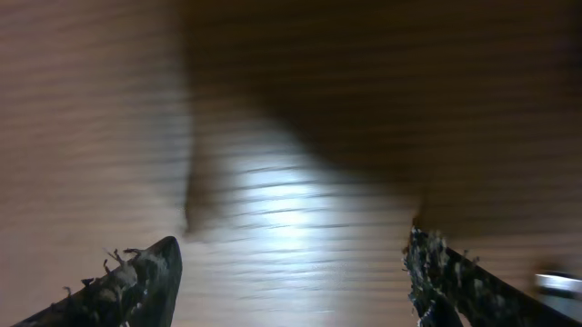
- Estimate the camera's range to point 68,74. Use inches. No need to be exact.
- Its depth is about 3 inches.
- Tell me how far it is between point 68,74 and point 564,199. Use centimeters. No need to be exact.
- That's roughly 15 centimeters.
